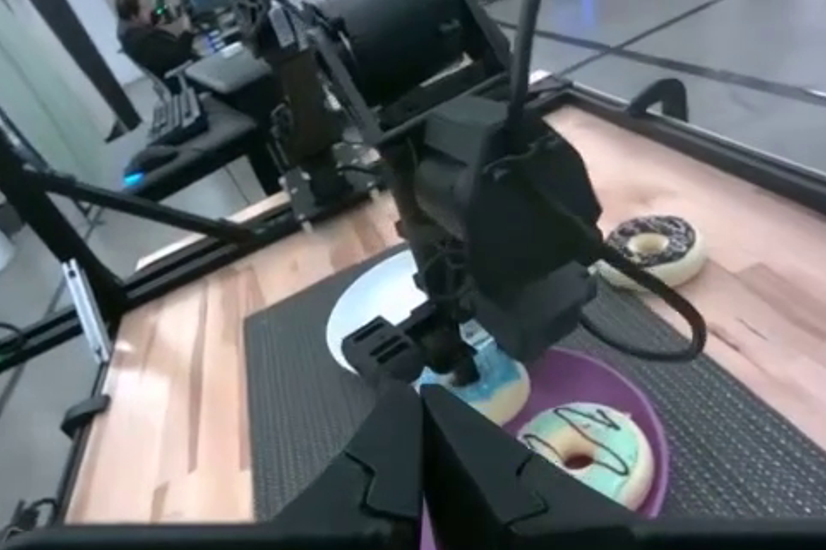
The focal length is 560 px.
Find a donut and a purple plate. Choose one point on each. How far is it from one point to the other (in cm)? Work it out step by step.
Donut: pixel (586, 436), depth ~ 34.4 cm
Purple plate: pixel (571, 376), depth ~ 40.8 cm
Offset in the image plane ~ 3.3 cm
Depth offset = 40.8 - 34.4 = 6.4 cm
Distance = sqrt(offset in the image plane**2 + depth offset**2) = sqrt(3.3**2 + 6.4**2) = 7.2 cm
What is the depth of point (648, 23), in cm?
330.8
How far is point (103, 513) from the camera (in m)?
0.508
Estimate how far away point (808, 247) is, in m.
0.436
